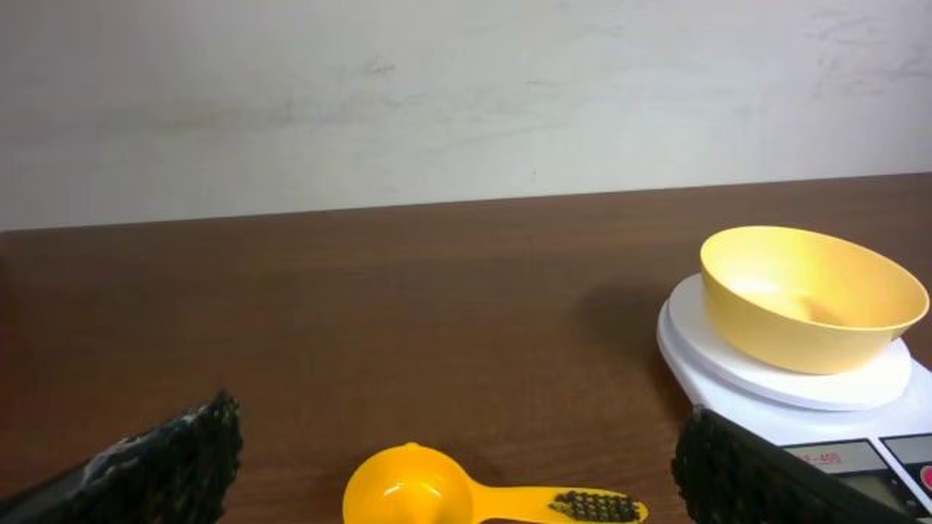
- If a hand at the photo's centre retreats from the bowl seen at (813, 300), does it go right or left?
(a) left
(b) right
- (a)
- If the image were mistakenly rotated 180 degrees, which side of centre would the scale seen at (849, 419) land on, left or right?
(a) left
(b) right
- (a)
